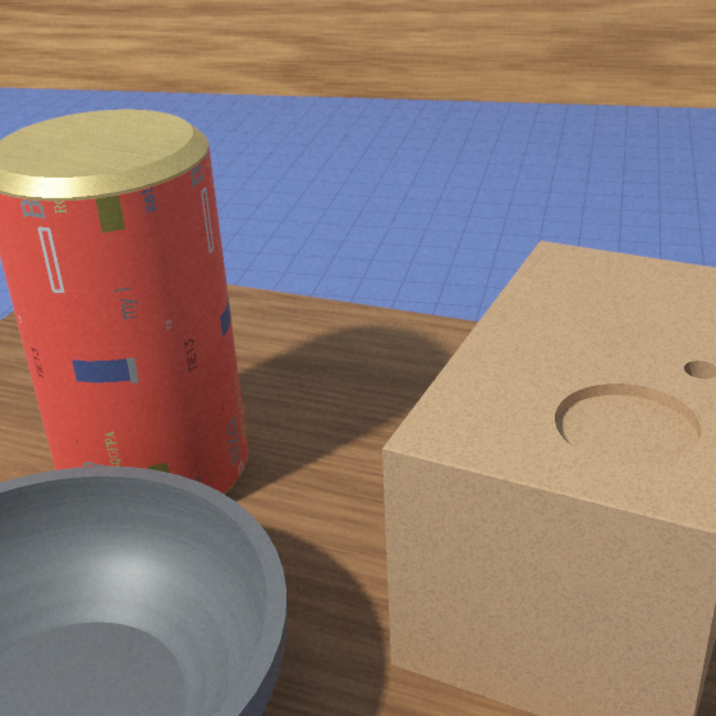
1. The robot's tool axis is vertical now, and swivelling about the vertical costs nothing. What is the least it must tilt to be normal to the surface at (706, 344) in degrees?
0 degrees
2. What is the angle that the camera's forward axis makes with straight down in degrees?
58 degrees
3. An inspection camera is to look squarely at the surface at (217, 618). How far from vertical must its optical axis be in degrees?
37 degrees
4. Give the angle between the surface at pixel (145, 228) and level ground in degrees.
90 degrees
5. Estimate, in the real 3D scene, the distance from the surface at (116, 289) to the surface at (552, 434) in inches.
5 inches
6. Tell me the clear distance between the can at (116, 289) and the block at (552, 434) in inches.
3 inches
